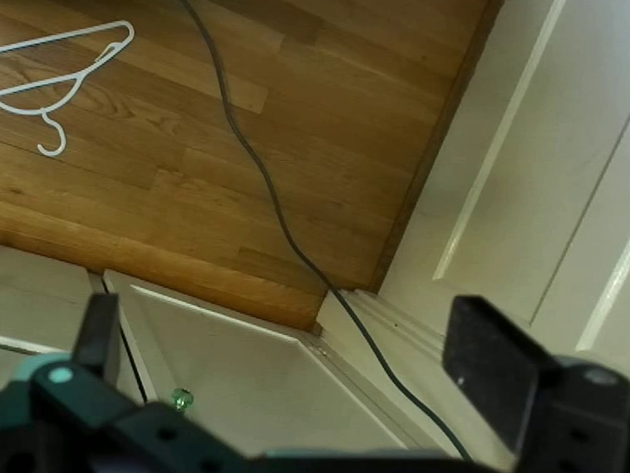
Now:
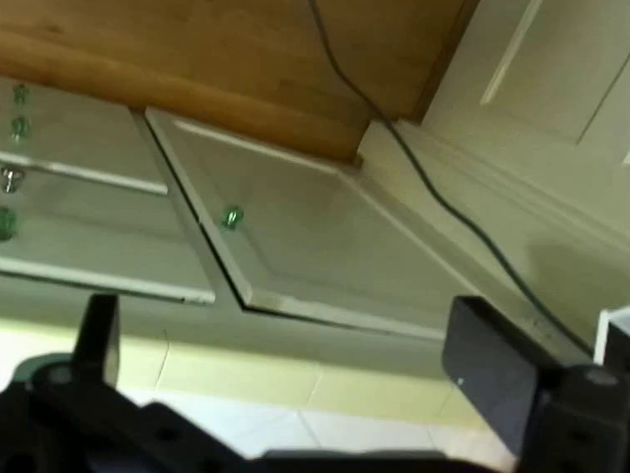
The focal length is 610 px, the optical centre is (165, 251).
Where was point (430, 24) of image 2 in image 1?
[380, 201]
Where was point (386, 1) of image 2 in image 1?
[338, 179]
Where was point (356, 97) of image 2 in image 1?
[314, 266]
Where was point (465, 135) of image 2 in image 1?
[420, 308]
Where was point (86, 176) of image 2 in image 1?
[30, 348]
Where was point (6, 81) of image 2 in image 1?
out of view
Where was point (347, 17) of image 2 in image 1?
[302, 192]
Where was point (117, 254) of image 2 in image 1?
hidden
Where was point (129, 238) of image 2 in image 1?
hidden
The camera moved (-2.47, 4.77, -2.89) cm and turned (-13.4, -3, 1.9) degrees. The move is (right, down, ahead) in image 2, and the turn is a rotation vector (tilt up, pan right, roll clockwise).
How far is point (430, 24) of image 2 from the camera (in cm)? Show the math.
Same point in image 1: (380, 201)
Lens distortion: small
Without the rotation = (380, 201) rotated by (13.4, 3, -1.9) degrees = (424, 41)
Parallax in y = 41 - 24 = 17 px
Pixels from centre = 41 - 251 = -210 px
Depth = (focal length * move down - pixels from centre * move ahead) / parallax = (610 * 4.77 - (-210) * (-2.89)) / 17 = (2909.7 - 606.9) / 17 = 2302.8 / 17 = 135.5 cm
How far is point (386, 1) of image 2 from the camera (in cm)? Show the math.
Same point in image 1: (338, 179)
Lens distortion: small
Without the rotation = (338, 179) rotated by (13.4, 3, -1.9) degrees = (380, 18)
Parallax in y = 18 - 1 = 17 px
Pixels from centre = 18 - 251 = -233 px
Depth = (focal length * move down - pixels from centre * move ahead) / parallax = (610 * 4.77 - (-233) * (-2.89)) / 17 = (2909.7 - 673.37) / 17 = 2236.33 / 17 = 131.5 cm
